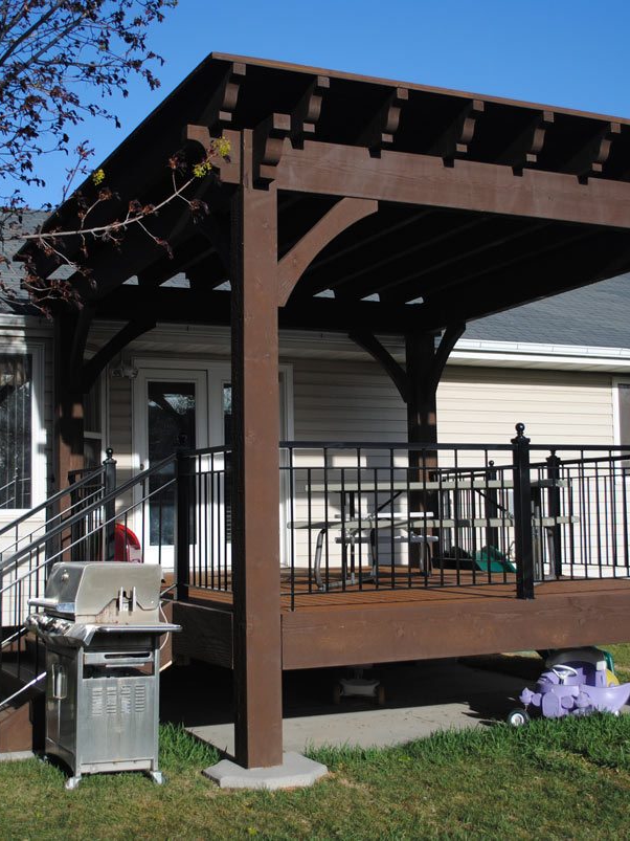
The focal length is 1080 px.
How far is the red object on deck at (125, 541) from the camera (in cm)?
858.6
